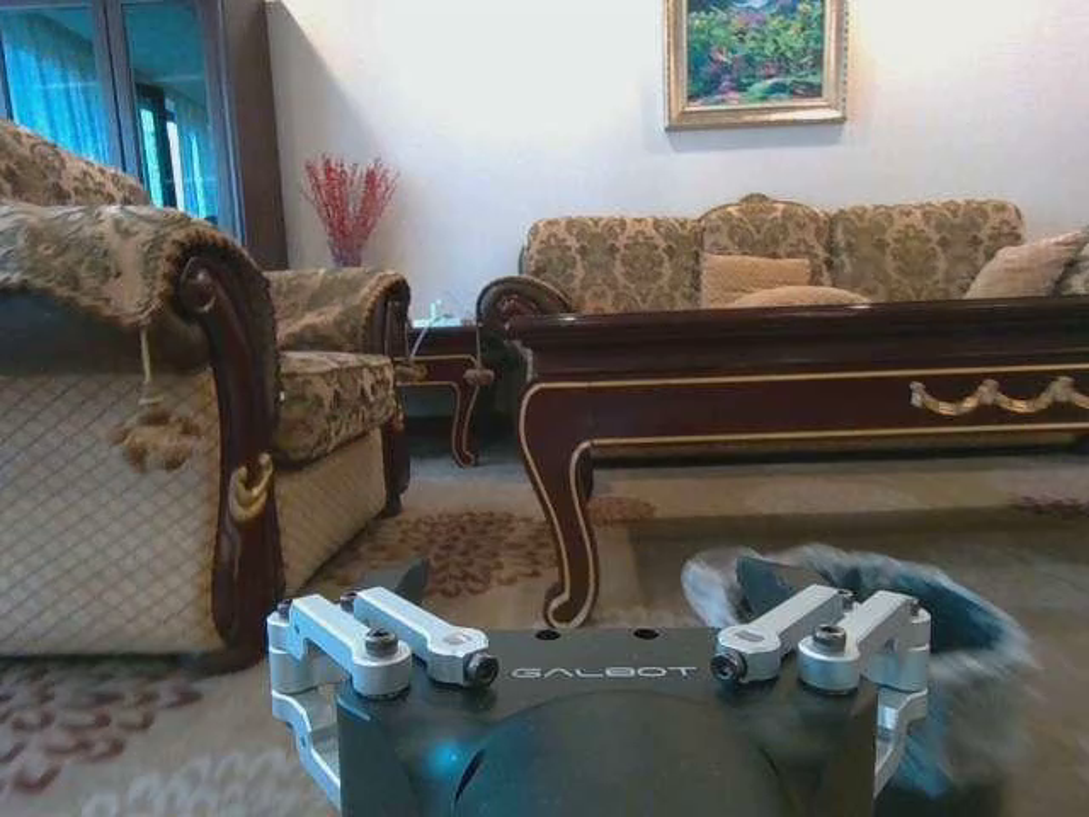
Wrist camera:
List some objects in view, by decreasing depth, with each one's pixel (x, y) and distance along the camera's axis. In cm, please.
red decorative branch: [349, 201], 303.0 cm
gold framed painting: [732, 63], 297.7 cm
beige cushion: [599, 264], 281.7 cm
beige cushion: [758, 225], 280.9 cm
blue curtain: [196, 150], 280.4 cm
blue curtain: [55, 87], 279.1 cm
floral upholstered sofa: [921, 251], 272.0 cm
beige cushion: [935, 249], 271.6 cm
beige cushion: [725, 278], 271.6 cm
wooden side table: [446, 356], 236.9 cm
beige cushion: [1033, 268], 233.0 cm
beige cushion: [783, 295], 229.6 cm
beige cushion: [330, 308], 166.6 cm
beige cushion: [36, 171], 141.1 cm
beige cushion: [330, 400], 122.3 cm
dark wooden coffee table: [1011, 368], 102.2 cm
floral upholstered armchair: [189, 431], 82.1 cm

